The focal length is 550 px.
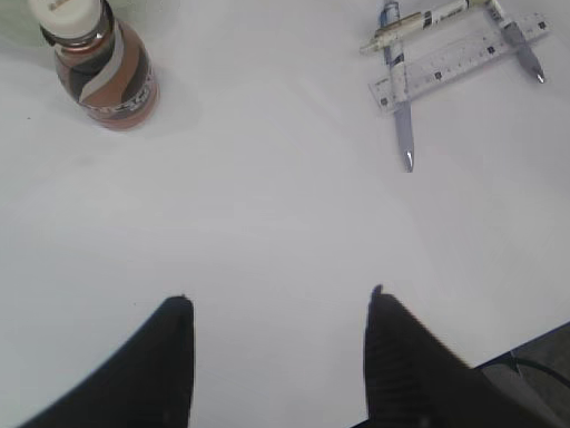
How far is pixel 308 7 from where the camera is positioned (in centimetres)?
44.0

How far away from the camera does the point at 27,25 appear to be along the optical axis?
393 millimetres

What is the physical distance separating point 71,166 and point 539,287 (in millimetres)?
375

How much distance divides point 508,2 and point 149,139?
1.040ft

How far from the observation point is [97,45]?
0.28 metres

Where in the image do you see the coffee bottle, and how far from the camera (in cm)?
[97,52], 29.0 cm

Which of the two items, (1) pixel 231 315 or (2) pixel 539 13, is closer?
(1) pixel 231 315

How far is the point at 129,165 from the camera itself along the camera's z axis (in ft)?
1.36

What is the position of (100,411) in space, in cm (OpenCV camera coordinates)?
(-2.5, 2.7, 7.6)

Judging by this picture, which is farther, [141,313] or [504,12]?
[504,12]

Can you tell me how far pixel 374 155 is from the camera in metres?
0.44

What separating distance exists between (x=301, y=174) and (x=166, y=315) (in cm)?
32.8

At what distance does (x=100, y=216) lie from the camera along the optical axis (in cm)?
40.9

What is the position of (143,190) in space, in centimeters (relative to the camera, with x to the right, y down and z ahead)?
(-10.8, -1.8, 41.4)

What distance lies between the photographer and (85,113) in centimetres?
41.4

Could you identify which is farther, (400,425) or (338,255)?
(338,255)

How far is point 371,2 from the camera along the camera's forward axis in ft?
1.46

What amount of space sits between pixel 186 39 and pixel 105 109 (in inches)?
4.23
